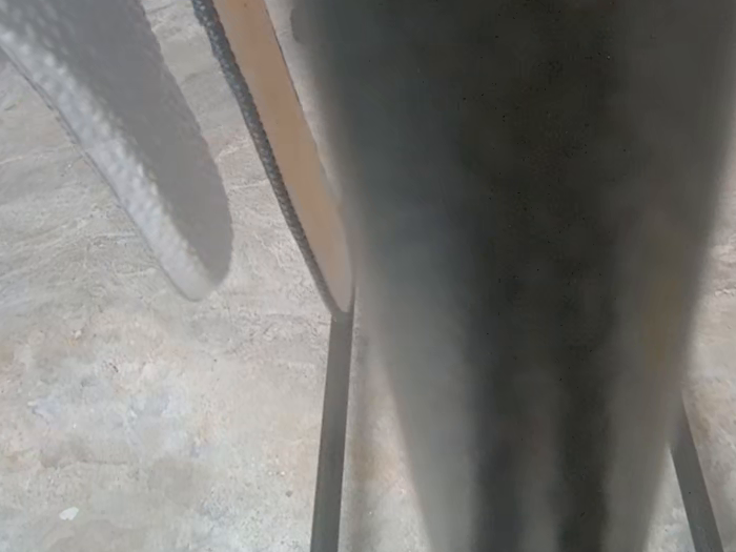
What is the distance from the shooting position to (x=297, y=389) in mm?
460

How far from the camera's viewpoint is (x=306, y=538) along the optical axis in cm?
40.7

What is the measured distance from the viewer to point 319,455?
0.432 metres

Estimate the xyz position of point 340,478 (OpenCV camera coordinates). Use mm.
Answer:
(-9, 104, 421)

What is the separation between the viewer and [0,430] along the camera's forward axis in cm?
49.1

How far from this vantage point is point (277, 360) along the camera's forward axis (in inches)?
18.72

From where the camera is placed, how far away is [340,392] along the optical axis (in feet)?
1.484

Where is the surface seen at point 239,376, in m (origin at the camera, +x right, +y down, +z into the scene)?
(-0.072, 0.056, 0.475)

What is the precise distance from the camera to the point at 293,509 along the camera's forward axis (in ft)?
1.372

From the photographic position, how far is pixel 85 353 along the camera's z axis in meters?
0.511

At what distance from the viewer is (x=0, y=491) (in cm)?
46.7
